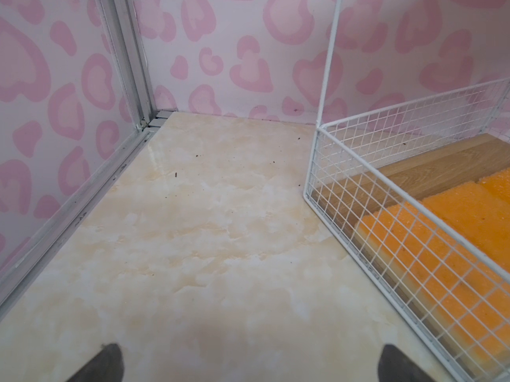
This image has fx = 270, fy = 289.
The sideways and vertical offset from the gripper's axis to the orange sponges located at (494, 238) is 20.2 cm to the right and 2.9 cm down.
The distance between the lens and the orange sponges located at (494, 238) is 21.5 cm.
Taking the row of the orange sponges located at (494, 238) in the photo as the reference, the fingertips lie below it.
